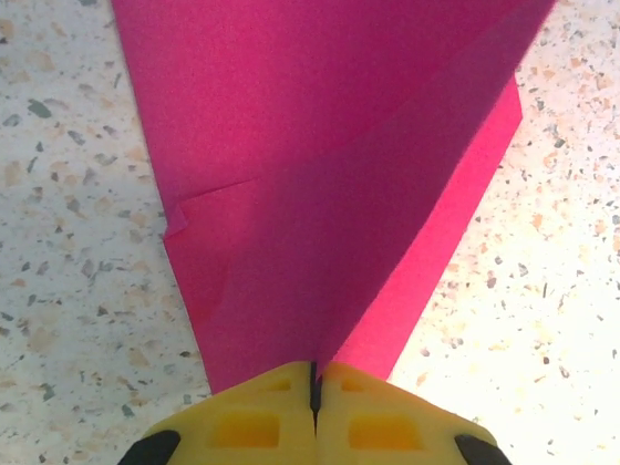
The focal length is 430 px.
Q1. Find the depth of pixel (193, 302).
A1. Measured from the camera, pixel (193, 302) is 98 millimeters away.

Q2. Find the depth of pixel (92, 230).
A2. Measured from the camera, pixel (92, 230) is 94 millimeters away.

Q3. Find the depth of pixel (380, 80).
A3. Measured from the camera, pixel (380, 80) is 109 millimeters away.

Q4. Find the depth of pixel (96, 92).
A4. Measured from the camera, pixel (96, 92) is 94 millimeters away.

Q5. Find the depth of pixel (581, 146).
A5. Measured from the camera, pixel (581, 146) is 118 millimeters away.

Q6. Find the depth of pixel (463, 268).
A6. Measured from the camera, pixel (463, 268) is 111 millimeters away.

